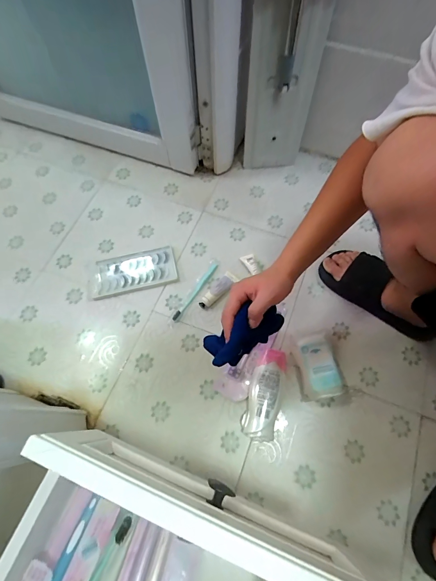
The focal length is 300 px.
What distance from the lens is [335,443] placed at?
576 millimetres

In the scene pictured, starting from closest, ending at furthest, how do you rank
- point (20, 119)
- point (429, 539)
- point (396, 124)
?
point (396, 124), point (429, 539), point (20, 119)

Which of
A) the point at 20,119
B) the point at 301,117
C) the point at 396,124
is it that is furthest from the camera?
the point at 20,119

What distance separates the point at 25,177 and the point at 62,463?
822 mm

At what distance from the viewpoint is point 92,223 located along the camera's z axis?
772 millimetres

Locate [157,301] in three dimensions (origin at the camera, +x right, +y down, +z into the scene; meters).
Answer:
(-0.139, 0.026, 0.696)

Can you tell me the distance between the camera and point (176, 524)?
24.3cm

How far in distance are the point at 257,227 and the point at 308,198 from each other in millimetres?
155

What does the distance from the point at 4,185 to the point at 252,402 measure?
84.5 cm

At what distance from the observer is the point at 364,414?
1.942 ft

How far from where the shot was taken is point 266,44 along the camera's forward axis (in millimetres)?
597

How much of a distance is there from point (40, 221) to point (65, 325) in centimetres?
29.0

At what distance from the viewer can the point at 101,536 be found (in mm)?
311

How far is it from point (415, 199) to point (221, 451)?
52.1cm

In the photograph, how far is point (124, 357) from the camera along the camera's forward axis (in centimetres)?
65.2

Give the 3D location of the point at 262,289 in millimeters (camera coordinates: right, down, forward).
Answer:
(63, -2, 428)

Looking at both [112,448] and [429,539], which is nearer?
[112,448]

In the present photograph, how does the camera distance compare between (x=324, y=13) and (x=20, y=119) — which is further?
(x=20, y=119)

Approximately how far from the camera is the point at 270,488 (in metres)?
0.548

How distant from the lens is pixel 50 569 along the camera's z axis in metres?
0.302

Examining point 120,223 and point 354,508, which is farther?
point 120,223

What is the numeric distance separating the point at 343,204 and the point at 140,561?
50.5 cm

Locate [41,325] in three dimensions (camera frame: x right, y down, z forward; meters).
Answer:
(-0.392, 0.079, 0.671)
